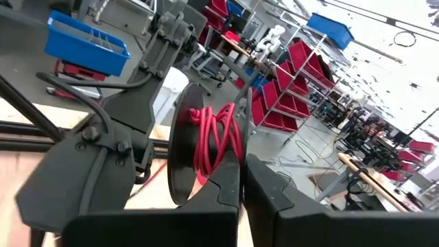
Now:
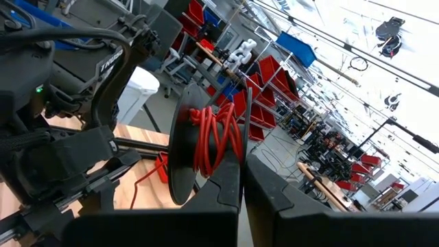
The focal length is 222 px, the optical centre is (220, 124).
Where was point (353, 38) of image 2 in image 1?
[398, 10]
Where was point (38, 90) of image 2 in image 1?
moved
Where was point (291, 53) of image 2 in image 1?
[324, 36]
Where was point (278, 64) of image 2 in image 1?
[310, 49]
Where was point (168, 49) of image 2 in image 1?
[194, 44]
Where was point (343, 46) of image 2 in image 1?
[385, 21]
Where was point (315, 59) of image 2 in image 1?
[351, 39]
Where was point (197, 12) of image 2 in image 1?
[220, 3]
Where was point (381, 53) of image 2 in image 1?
[432, 23]
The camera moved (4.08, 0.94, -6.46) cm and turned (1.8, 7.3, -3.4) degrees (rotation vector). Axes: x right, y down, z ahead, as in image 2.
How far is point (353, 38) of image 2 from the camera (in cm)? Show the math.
Match in image 1: (398, 10)
Lens distortion: small
Without the rotation = (398, 10) rotated by (-1.8, -7.3, 3.4) degrees = (359, 37)
Shift in x = 359 - 353 = 6 px, too small to triangulate
Depth ≈ 383.5 cm
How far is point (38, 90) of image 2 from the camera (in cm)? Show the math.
Match in image 1: it moved, so can't triangulate
Depth ≈ 18.4 cm
